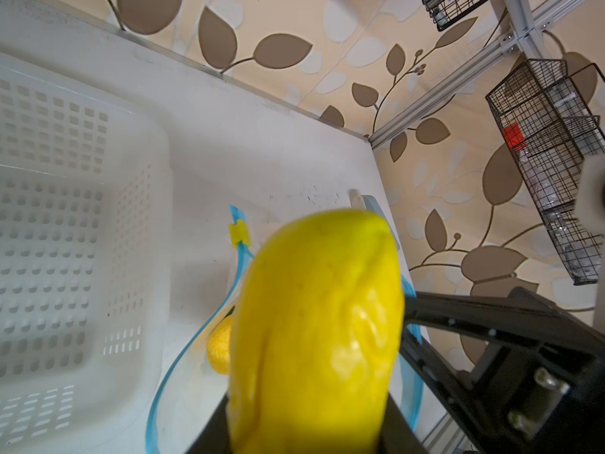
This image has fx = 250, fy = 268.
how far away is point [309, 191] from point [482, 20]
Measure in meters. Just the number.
0.50

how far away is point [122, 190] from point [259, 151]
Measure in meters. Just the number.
0.25

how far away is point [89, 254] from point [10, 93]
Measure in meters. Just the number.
0.14

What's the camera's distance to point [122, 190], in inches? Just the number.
11

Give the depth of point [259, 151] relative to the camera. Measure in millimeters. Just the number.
485

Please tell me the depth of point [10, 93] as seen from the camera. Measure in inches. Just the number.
8

